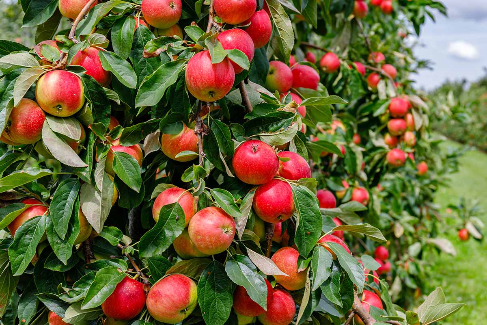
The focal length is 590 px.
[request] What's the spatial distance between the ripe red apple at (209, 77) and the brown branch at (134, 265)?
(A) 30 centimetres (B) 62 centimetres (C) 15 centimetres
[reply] (A) 30 centimetres
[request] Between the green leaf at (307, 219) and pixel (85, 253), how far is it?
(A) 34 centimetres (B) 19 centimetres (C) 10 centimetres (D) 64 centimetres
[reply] (A) 34 centimetres
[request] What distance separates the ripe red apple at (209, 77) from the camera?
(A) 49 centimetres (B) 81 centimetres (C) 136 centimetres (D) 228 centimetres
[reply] (B) 81 centimetres
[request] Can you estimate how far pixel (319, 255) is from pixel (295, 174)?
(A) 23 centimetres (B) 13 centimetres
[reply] (B) 13 centimetres
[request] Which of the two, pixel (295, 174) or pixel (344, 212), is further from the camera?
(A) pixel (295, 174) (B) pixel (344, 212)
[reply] (B) pixel (344, 212)
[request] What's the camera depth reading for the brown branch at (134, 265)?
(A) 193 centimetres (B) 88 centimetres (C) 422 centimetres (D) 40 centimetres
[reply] (B) 88 centimetres
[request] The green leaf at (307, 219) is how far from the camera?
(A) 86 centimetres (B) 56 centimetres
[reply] (A) 86 centimetres
